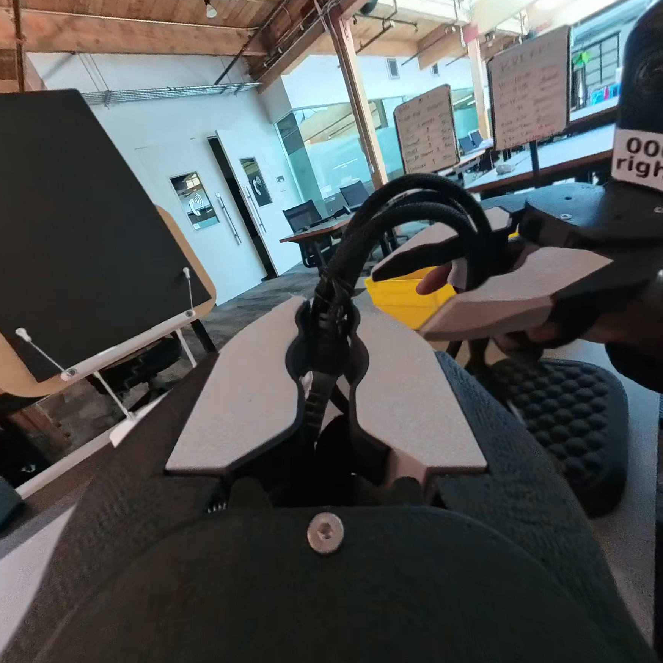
If I'm looking through this camera, how far away is the spot at pixel x=633, y=460?

0.251 meters

I want to know how far the spot at pixel x=463, y=447 is from the camera.

0.068 meters

How much distance separates the camera from the spot at pixel x=499, y=300?

0.138 meters

